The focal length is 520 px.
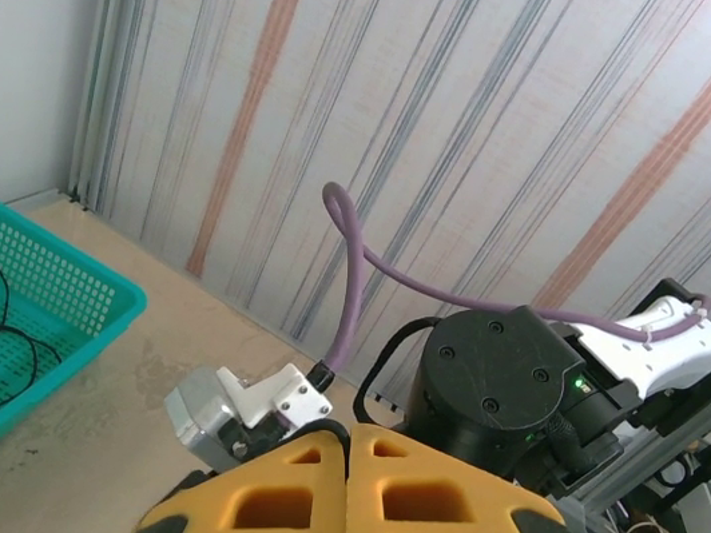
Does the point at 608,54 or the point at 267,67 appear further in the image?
the point at 267,67

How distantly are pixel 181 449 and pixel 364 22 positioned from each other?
590mm

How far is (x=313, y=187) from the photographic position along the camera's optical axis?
2.627 feet

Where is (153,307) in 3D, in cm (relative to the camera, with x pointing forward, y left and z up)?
(77.6, 30.5, -6.2)

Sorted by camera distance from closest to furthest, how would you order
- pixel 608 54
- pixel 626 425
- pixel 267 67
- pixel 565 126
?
1. pixel 626 425
2. pixel 608 54
3. pixel 565 126
4. pixel 267 67

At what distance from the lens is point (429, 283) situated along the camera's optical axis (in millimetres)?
802

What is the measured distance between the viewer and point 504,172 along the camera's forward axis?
2.306 ft

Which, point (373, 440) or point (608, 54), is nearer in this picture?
point (373, 440)

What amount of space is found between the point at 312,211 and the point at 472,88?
0.30 meters

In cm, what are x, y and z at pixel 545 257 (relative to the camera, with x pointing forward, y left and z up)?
(73.0, -26.4, 1.3)

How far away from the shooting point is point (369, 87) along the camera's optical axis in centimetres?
71.4

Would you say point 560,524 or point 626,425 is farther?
point 626,425

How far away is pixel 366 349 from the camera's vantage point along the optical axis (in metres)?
0.89

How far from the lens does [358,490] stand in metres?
0.07

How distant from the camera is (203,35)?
760 mm

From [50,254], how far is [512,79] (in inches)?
24.70

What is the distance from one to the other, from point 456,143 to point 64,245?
52.9 centimetres

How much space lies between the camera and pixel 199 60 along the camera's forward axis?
2.552ft

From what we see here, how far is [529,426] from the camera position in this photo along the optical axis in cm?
19.9

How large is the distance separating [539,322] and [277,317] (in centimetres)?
72.4

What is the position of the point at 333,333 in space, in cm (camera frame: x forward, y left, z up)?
(89.5, 3.8, -11.4)

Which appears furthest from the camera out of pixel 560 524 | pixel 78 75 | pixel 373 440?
pixel 78 75

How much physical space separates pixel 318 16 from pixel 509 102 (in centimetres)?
28.0
